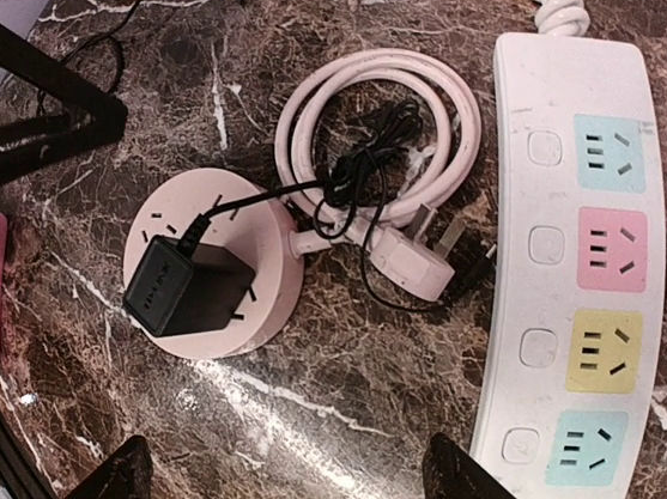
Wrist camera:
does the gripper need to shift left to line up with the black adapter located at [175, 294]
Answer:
Yes
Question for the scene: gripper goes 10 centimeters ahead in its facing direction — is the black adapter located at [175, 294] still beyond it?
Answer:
No
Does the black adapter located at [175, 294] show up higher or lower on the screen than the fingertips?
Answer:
Higher
